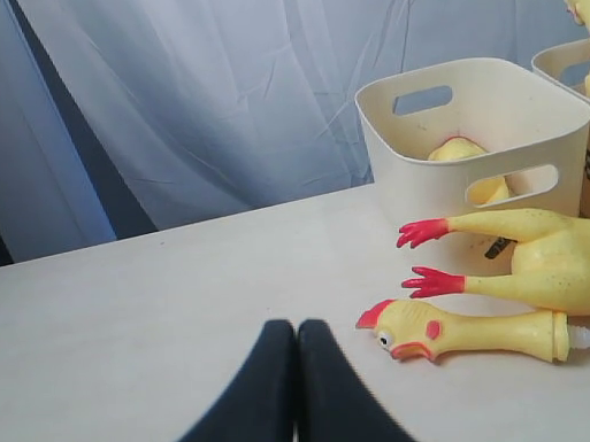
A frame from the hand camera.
Prompt: Tell me the distance from the viewpoint to the spot at (45, 238). [inches] Leave out the unit.
Response: 46.7

Prompt: Let me know the depth of the spot at (316, 162). [inches] Leave out the unit.
Response: 36.4

Prompt: distance camera the spot at (320, 282)
[inches] Leave out the unit.
Response: 23.8

Prompt: depth of the spot at (295, 61)
[inches] Leave out the unit.
Response: 32.5

